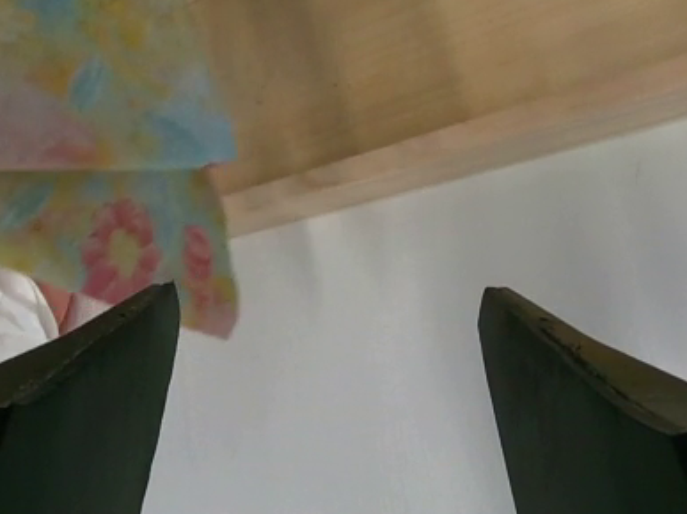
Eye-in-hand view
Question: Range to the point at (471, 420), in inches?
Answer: Looks like 16.8 inches.

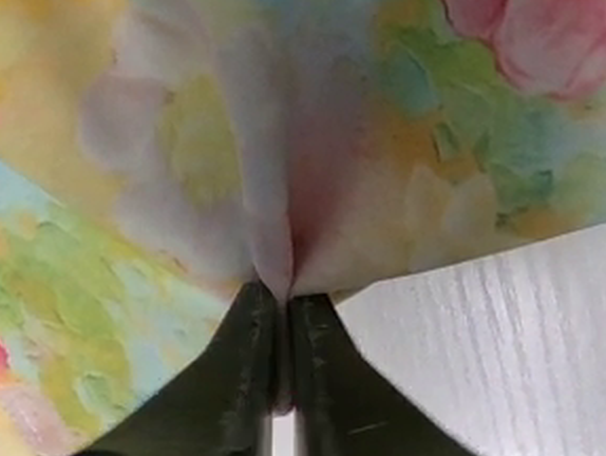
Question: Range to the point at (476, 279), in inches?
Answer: Looks like 6.6 inches.

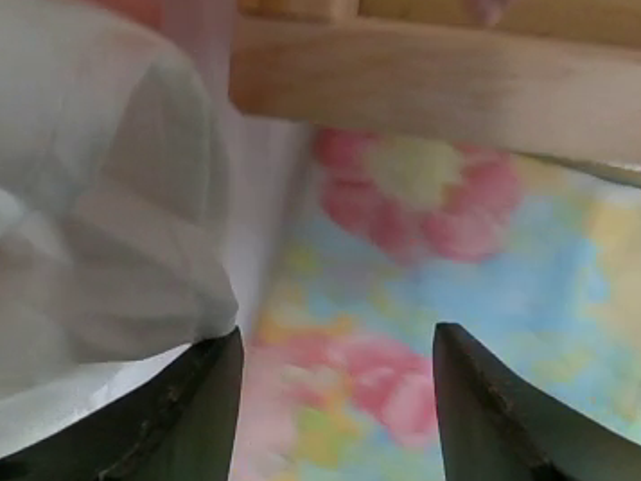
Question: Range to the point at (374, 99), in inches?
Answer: Looks like 4.4 inches.

